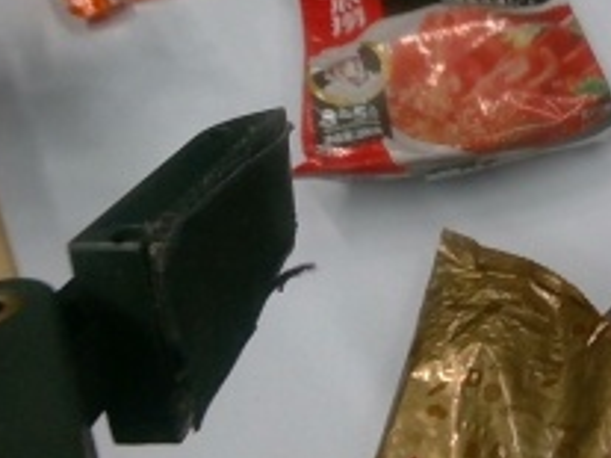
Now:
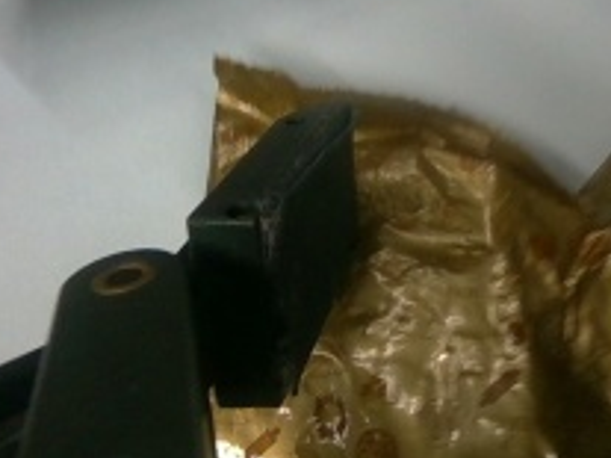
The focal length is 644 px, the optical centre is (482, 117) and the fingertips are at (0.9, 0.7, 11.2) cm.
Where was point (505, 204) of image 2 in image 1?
[565, 311]
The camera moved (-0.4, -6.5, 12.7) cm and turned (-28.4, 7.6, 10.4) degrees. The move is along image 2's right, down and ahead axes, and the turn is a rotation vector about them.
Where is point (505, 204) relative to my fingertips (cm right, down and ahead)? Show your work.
Match in image 1: (565, 311)
Lens distortion: small
With the camera's turn undone = (565, 311) rotated by (28.4, -7.6, -10.4) degrees = (481, -25)
Parallax in y = -25 - 204 = -229 px
Pixels from centre = -25 - 117 = -142 px
Depth = (focal length * move down - pixels from centre * move ahead) / parallax = (644 * (-6.5) - (-142) * 12.7) / (-229) = (-4186 - (-1803.4)) / (-229) = -2382.6 / (-229) = 10.4 cm
Right of the camera = (x - centre x) * depth / focal length = (505 - 482) * 10.4 / 644 = 0.4 cm
Down from the camera = (y - centre y) * depth / focal length = (204 - 117) * 10.4 / 644 = 1.4 cm
From the fingertips = (right, down, depth) - fingertips = (0.4, 1.4, 10.4) - (0.9, 0.7, 11.2) = (-0.5, 0.7, -0.8) cm
Between the fingers? yes
